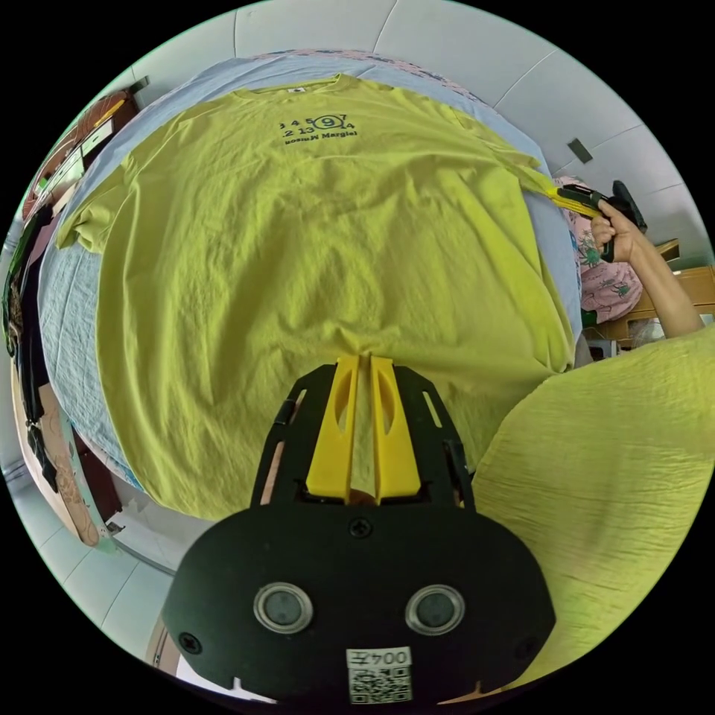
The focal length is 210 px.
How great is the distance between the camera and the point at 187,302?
167 millimetres

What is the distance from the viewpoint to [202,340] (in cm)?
17.1

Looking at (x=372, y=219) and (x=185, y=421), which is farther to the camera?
(x=372, y=219)

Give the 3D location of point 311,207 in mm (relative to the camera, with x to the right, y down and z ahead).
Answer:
(-54, -170, 187)

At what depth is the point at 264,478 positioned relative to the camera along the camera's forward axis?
6.2 centimetres

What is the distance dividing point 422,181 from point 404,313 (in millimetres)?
203

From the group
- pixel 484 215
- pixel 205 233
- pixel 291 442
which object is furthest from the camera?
pixel 484 215

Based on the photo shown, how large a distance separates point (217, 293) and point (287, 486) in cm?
19.4

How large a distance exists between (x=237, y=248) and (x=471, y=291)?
0.27 metres

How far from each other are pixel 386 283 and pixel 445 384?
12.6 centimetres

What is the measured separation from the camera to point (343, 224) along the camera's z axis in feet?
0.64

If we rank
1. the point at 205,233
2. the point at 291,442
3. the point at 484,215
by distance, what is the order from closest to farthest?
the point at 291,442
the point at 205,233
the point at 484,215

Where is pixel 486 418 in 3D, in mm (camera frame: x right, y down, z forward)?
(161, 70, 237)

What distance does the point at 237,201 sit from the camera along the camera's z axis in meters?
0.17

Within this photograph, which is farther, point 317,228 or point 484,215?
point 484,215

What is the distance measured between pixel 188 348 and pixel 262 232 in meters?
0.14

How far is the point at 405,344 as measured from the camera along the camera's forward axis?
0.668ft

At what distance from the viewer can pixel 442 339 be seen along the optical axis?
8.45 inches

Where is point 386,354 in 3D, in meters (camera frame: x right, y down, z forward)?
(0.024, -0.009, 0.198)

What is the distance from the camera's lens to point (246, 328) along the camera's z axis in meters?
0.18

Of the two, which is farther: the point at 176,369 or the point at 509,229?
the point at 509,229

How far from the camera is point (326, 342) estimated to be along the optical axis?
196 millimetres

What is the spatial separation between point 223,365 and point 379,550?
198 mm
